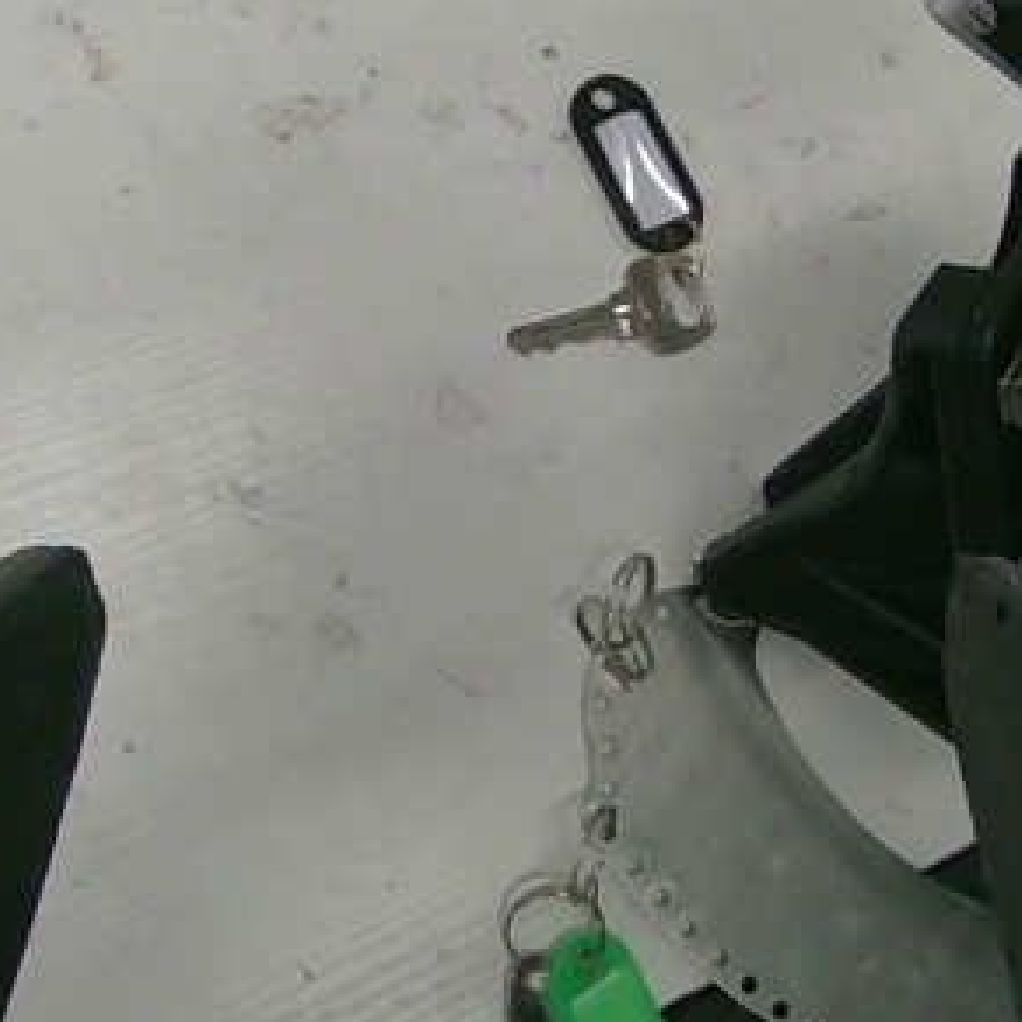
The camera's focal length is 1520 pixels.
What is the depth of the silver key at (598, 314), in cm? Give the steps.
Actual size ≈ 4.7 cm
Opposite edges: (520, 327), (703, 297)
Size in the image = √((703 − 520)² + (327 − 297)²) = 185 px
Depth = focal length × actual size ÷ size in the image = 1520 × 4.7 ÷ 185 = 38.6 cm
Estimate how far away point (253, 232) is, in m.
0.355
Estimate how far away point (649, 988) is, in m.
0.342
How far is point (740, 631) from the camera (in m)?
0.366
